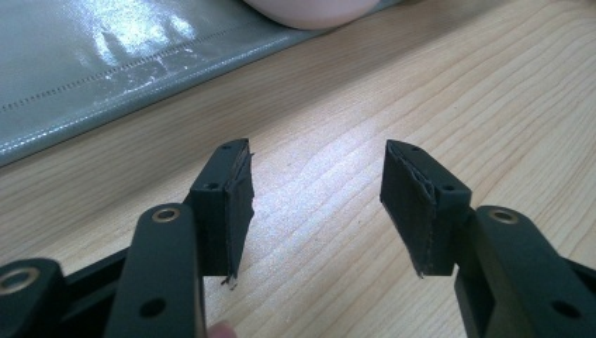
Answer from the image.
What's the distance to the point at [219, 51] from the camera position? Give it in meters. 0.179 meters.
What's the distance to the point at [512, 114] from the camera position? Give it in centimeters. 20.3 centimeters.
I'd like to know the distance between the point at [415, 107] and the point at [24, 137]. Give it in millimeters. 204 millimeters.
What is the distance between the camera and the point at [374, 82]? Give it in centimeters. 19.5 centimeters.
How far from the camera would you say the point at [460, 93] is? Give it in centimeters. 20.3 centimeters.
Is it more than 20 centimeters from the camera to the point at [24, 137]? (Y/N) N.
